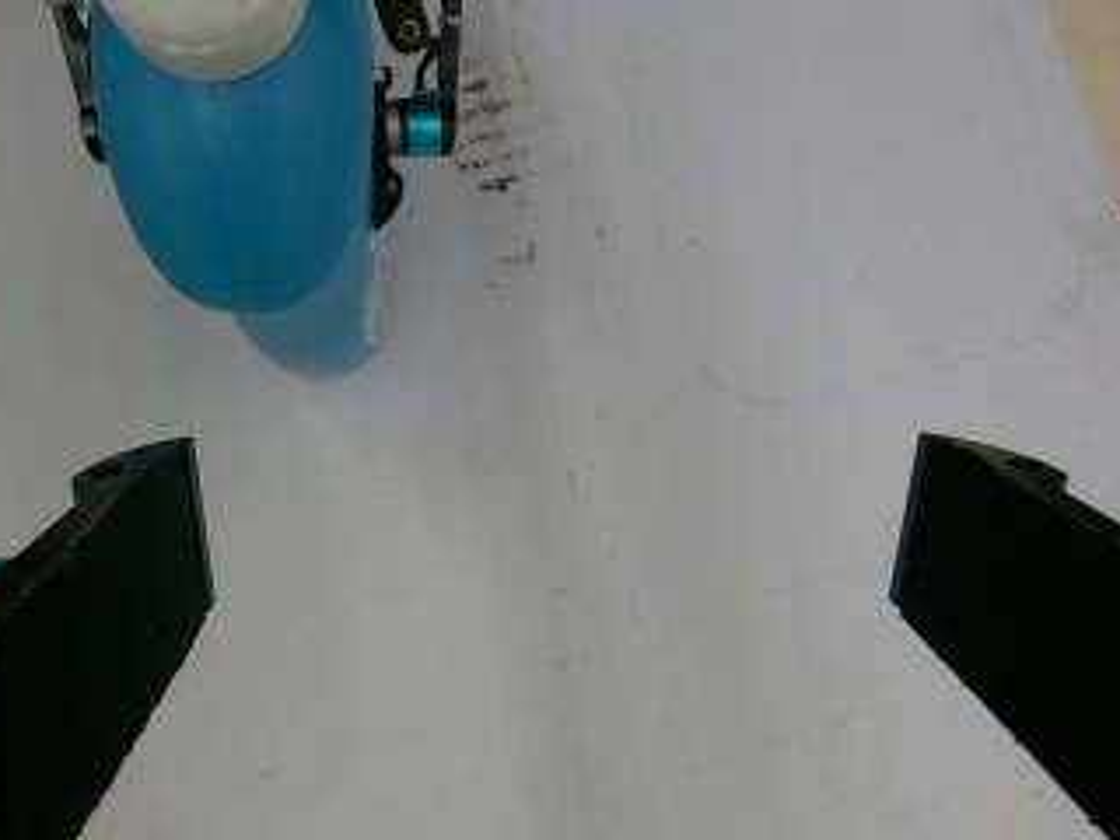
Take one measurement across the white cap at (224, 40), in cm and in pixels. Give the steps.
Real size ≈ 2.6 cm
Edge pixels: (131, 40), (292, 40)
Apparent size = 292 - 131 = 161 px
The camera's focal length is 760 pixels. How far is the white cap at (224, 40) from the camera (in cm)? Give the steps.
Depth = focal length * real size / apparent size = 760 * 2.6 / 161 = 12.3 cm
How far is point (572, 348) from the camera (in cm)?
31.0
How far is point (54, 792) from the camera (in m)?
0.07
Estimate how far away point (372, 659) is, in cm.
29.0
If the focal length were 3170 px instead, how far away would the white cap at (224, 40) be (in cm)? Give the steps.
Depth = focal length * real size / apparent size = 3170 * 2.6 / 161 = 51.2 cm
